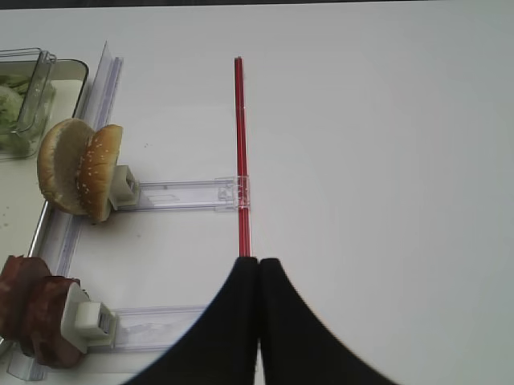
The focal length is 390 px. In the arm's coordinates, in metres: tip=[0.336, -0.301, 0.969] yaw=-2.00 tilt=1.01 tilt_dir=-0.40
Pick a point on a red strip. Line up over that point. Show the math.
Red strip: at (239, 153)
Where the gripper would land: below the picture
Error right in the picture ≈ -0.029 m
Error up in the picture ≈ 0.242 m
Picture right, in the arm's axes = (cos(yaw), sin(yaw)) = (cos(-2.00), sin(-2.00)) = (-0.416, -0.909)
Picture up, in the arm's axes = (-sin(yaw), cos(yaw)) = (0.909, -0.416)
Move = error right · picture right + error up · picture up = -0.029 · (-0.416, -0.909) + 0.242 · (0.909, -0.416) = (0.232, -0.074) m
Goal = tip + move = (0.336, -0.301) + (0.232, -0.074) = (0.568, -0.375) m
Distance to move = √(0.232² + (-0.074)²) = 0.244 m
Lined up before the move (within 0.02 m)? 0.244 ≥ 0.02, so no
